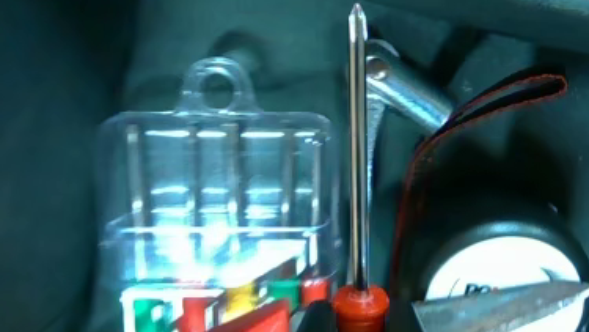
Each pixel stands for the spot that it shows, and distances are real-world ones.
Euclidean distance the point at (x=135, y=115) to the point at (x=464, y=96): 105 mm.
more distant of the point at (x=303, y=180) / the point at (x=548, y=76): The point at (x=303, y=180).
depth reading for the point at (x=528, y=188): 165 mm.
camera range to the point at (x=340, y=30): 159 mm.
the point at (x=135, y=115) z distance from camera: 168 mm.
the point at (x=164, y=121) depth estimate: 168 mm.
